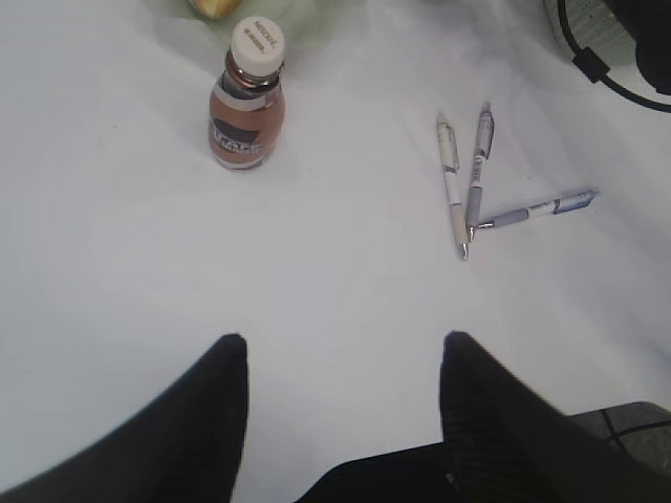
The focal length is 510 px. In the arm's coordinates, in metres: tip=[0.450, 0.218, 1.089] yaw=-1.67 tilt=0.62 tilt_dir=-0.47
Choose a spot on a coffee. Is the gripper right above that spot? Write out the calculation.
Coffee: pixel (246, 105)
Going straight down, the gripper lands at: (240, 350)
Gap right in the image: about -0.011 m
Gap up in the image: about 0.165 m
Image right, in the arm's axes = (cos(yaw), sin(yaw)) = (cos(-1.67), sin(-1.67)) = (-0.099, -0.995)
Image up, in the arm's axes = (-sin(yaw), cos(yaw)) = (0.995, -0.099)
Move = gap right * image right + gap up * image up = -0.011 * (-0.099, -0.995) + 0.165 * (0.995, -0.099) = (0.165, -0.005) m
New position = tip + move = (0.450, 0.218) + (0.165, -0.005) = (0.615, 0.213) m
Distance to move = sqrt(0.165^2 + (-0.005)^2) = 0.165 m
Lined up (within 0.02 m)? 0.165 >= 0.02, so no
